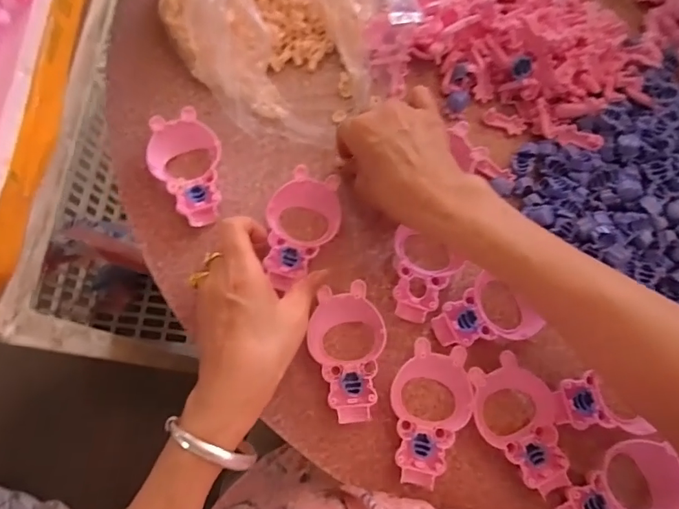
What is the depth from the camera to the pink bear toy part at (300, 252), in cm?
38.7
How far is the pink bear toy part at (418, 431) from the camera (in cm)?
35.0
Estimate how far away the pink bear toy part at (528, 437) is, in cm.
34.8
